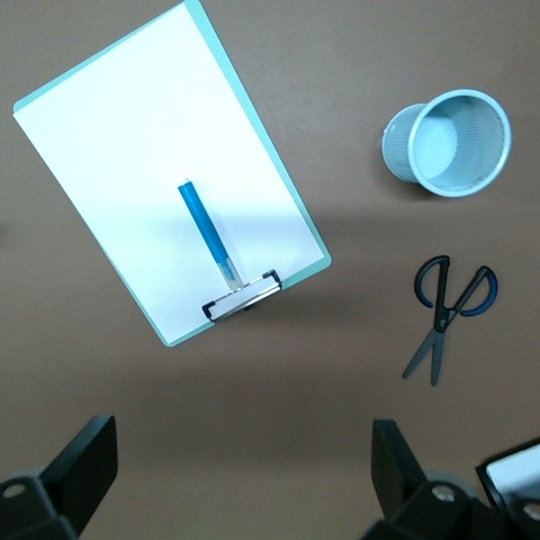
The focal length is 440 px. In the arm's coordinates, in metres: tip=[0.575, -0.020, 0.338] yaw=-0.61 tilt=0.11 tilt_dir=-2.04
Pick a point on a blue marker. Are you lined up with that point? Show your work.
Blue marker: at (188, 191)
Spot straight below the gripper: (259, 257)
Error right in the picture ≈ -0.075 m
Error up in the picture ≈ 0.074 m
Picture right, in the arm's axes = (cos(yaw), sin(yaw)) = (cos(-0.61), sin(-0.61)) = (0.820, -0.573)
Picture up, in the arm's axes = (-sin(yaw), cos(yaw)) = (0.573, 0.820)
Move = error right · picture right + error up · picture up = -0.075 · (0.820, -0.573) + 0.074 · (0.573, 0.820) = (-0.019, 0.104) m
Target = tip + move = (0.575, -0.020) + (-0.019, 0.104) = (0.556, 0.084) m
Length of the move = √((-0.019)² + 0.104²) = 0.106 m
Lined up (within 0.02 m)? 0.106 ≥ 0.02, so no
